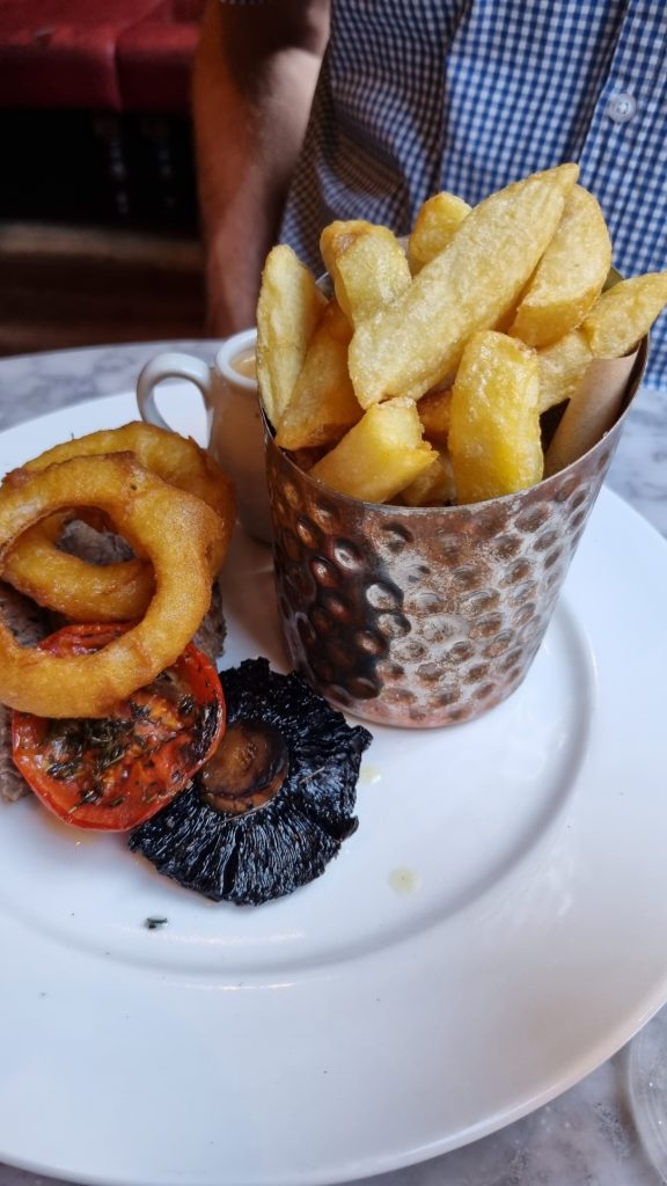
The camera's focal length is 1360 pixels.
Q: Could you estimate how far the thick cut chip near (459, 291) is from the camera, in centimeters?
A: 33.7 cm
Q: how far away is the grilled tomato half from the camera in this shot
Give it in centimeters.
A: 37.4 cm
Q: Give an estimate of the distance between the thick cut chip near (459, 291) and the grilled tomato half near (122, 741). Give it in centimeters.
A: 15.0 cm
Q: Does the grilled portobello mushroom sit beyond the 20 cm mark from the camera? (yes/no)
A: Yes
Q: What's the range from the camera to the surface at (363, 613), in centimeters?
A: 37.4 cm
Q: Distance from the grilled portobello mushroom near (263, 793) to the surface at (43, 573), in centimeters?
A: 8.9 cm
